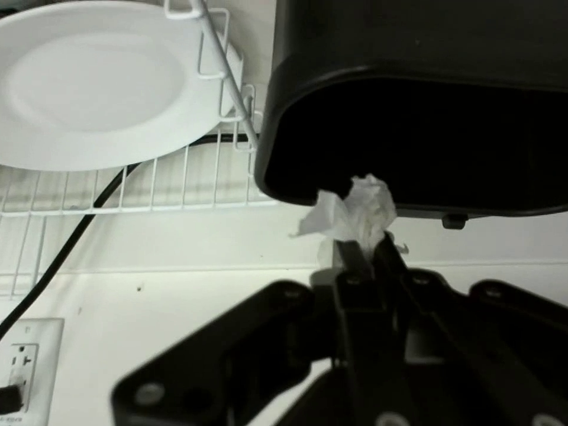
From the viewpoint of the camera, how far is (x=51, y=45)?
29.8 cm

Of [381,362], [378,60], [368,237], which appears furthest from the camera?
[368,237]

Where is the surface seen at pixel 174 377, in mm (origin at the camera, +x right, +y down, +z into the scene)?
(-22, 34, 88)

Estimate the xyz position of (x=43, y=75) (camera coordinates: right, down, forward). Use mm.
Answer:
(-182, -104, 327)

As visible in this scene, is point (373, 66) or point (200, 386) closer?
point (200, 386)

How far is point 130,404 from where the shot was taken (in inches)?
3.15

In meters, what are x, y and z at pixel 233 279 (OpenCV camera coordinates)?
(-0.055, 0.072, 0.465)

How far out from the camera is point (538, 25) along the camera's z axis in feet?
0.491

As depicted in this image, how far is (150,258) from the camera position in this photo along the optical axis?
18.72 inches

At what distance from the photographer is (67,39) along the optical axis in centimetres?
29.4

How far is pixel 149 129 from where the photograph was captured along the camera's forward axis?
1.429 feet

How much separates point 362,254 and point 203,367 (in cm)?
7.5

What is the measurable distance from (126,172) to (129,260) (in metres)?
0.096

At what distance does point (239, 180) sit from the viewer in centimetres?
47.9

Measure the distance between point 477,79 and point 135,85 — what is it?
30.8cm

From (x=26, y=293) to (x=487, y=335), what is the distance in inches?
19.58

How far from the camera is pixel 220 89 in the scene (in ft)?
1.236

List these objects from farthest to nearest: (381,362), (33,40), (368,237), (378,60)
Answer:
(33,40), (368,237), (378,60), (381,362)

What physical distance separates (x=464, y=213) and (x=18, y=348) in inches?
18.18

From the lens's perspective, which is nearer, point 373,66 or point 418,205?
point 373,66

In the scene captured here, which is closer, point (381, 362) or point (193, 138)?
point (381, 362)

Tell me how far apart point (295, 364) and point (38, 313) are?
45.1cm

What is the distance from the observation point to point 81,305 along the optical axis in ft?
1.553
